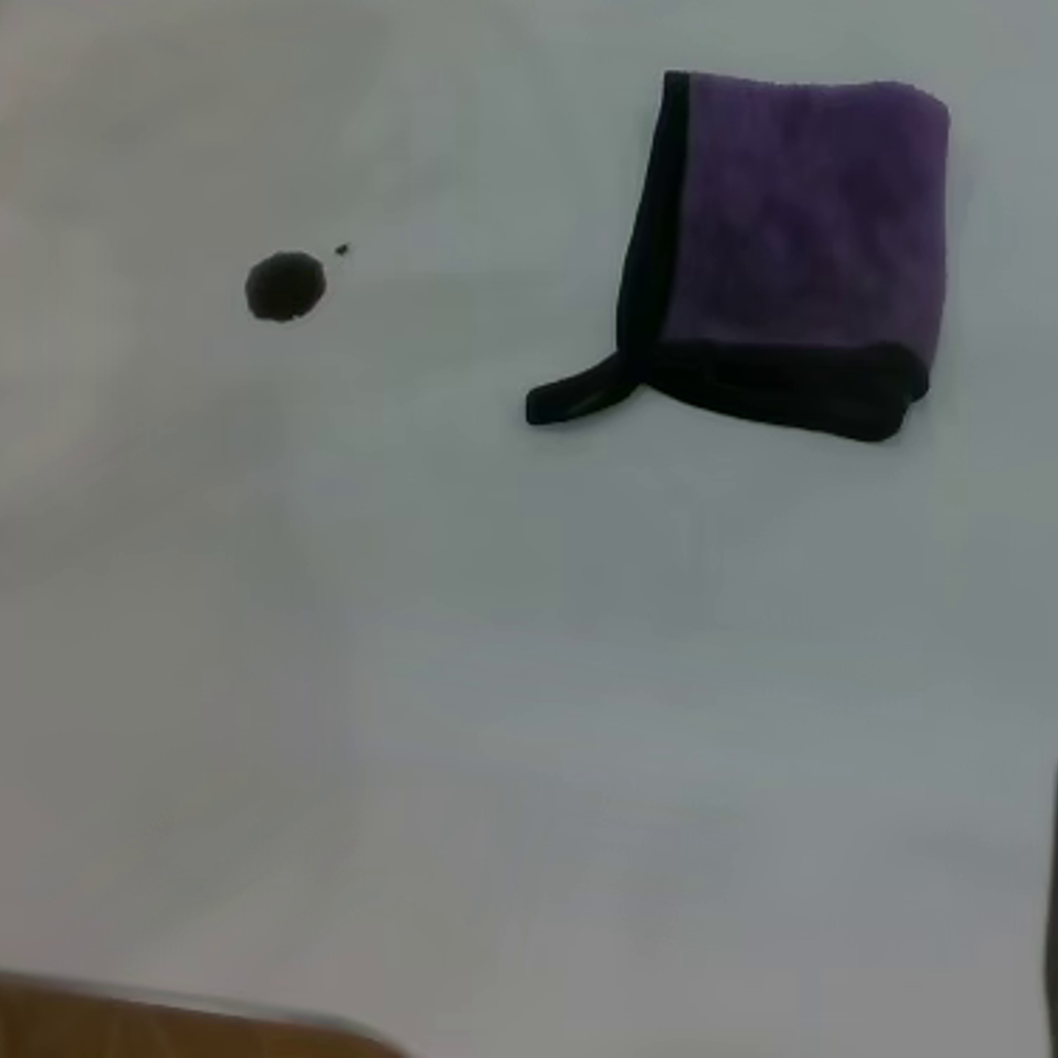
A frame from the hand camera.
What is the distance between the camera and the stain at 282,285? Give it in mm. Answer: Around 574 mm
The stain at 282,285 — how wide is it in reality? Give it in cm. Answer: Around 2.6 cm
